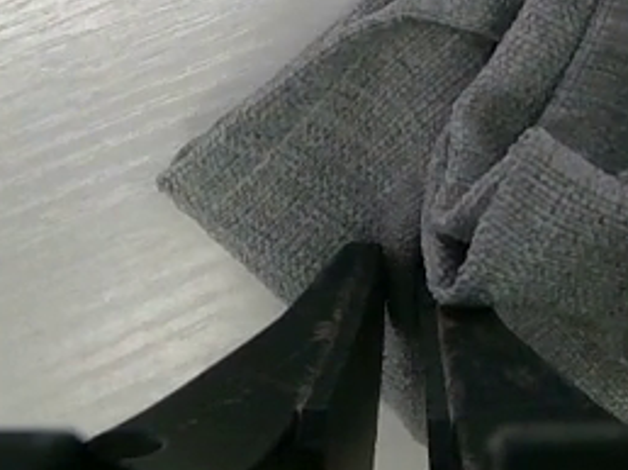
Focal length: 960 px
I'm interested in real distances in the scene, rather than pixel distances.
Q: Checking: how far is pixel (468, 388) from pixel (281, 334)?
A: 28 millimetres
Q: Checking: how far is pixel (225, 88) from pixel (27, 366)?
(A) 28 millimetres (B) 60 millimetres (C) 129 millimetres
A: B
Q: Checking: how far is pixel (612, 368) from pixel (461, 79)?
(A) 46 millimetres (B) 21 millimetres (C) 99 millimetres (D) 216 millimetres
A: A
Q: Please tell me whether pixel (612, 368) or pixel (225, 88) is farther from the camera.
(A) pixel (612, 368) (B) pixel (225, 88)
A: B
